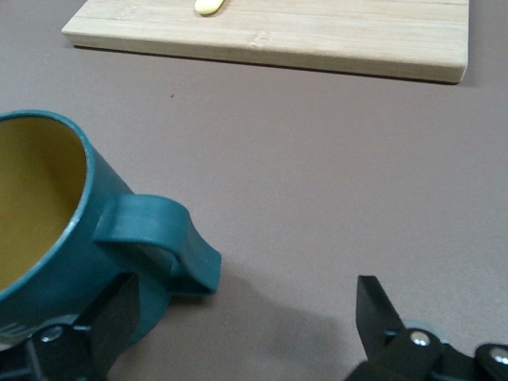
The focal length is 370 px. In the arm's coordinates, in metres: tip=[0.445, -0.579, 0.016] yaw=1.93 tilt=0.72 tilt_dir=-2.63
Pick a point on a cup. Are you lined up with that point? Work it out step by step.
Cup: pixel (55, 225)
Where the gripper would land, going straight down: (258, 308)
Error right in the image ≈ -0.090 m
Error up in the image ≈ 0.031 m
Image right, in the arm's axes = (cos(yaw), sin(yaw)) = (cos(1.93), sin(1.93)) = (-0.352, 0.936)
Image up, in the arm's axes = (-sin(yaw), cos(yaw)) = (-0.936, -0.352)
Move = error right · image right + error up · image up = -0.090 · (-0.352, 0.936) + 0.031 · (-0.936, -0.352) = (0.003, -0.095) m
Goal = tip + move = (0.445, -0.579) + (0.003, -0.095) = (0.448, -0.674) m
Distance to move = √(0.003² + (-0.095)²) = 0.095 m
Lined up (within 0.02 m)? 0.095 ≥ 0.02, so no
